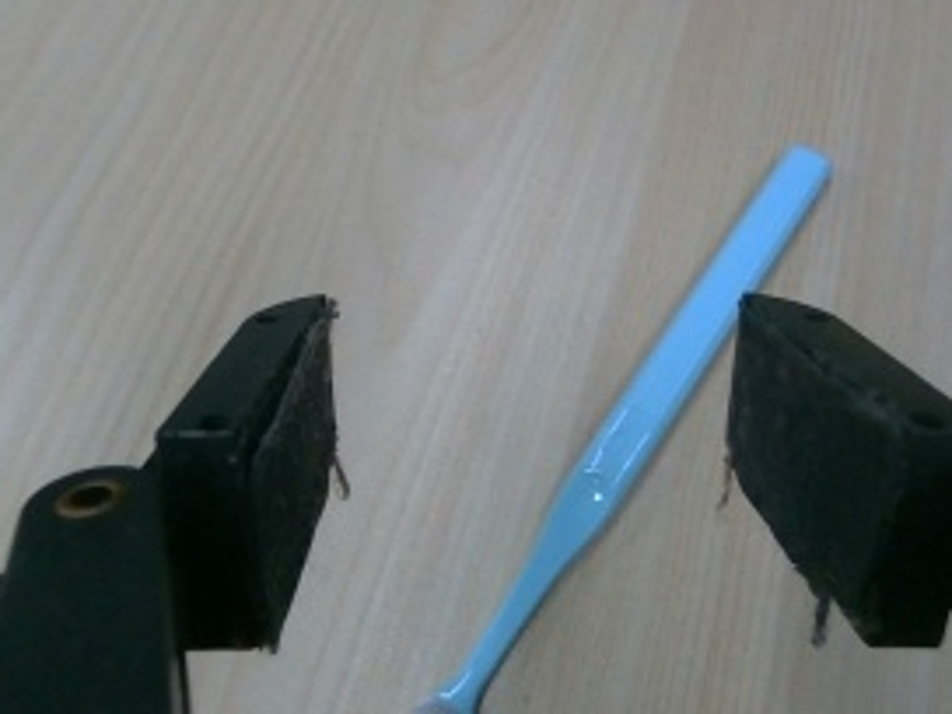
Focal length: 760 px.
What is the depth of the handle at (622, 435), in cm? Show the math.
Real size ≈ 1.3 cm
Opposite edges: (602, 422), (649, 453)
Size in the image = √((649 - 602)² + (453 - 422)²) = 56 px
Distance from the camera = focal length · real size / size in the image = 760 · 1.3 / 56 = 17.6 cm
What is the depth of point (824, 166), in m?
0.20
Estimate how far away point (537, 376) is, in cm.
19.1
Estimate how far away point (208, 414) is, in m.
0.07
